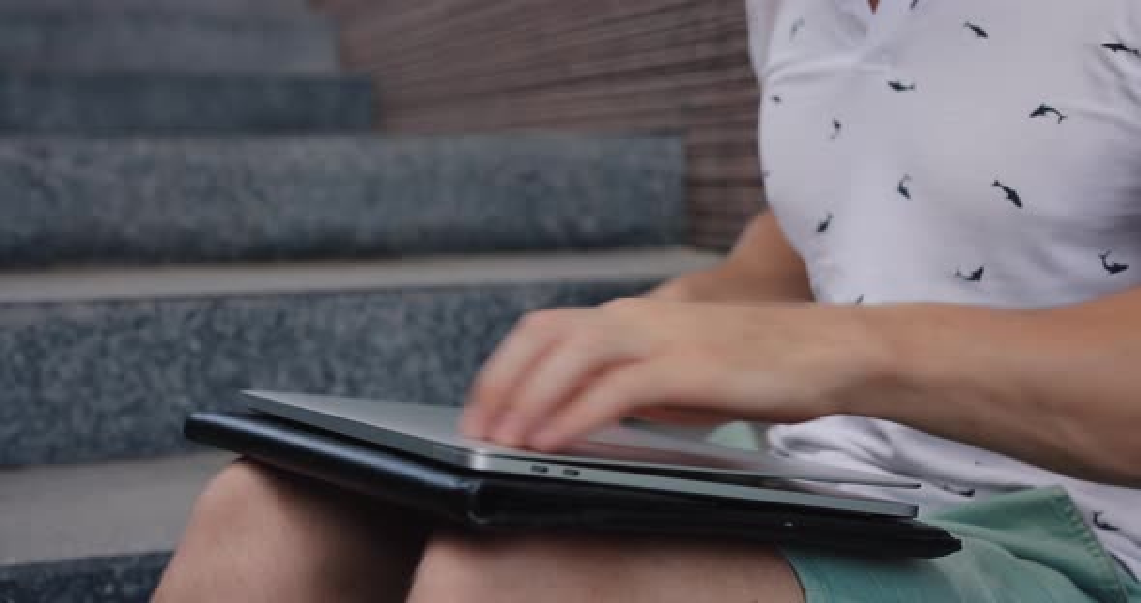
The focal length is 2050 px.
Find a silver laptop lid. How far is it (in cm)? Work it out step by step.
Position in the image: (592, 449)
Edges: (250, 402), (917, 484)
Size in pixels = √((917 - 250)² + (484 - 402)²) = 672 px
Actual size ≈ 31.3 cm
Depth = focal length · actual size / size in pixels = 2050 · 31.3 / 672 = 95.5 cm
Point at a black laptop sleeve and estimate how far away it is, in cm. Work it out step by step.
Position in the image: (552, 495)
Edges: (186, 431), (958, 547)
Size in pixels = √((958 - 186)² + (547 - 431)²) = 781 px
Actual size ≈ 34.6 cm
Depth = focal length · actual size / size in pixels = 2050 · 34.6 / 781 = 90.8 cm
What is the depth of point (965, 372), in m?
0.949
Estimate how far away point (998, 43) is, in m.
1.217
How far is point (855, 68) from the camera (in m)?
1.328
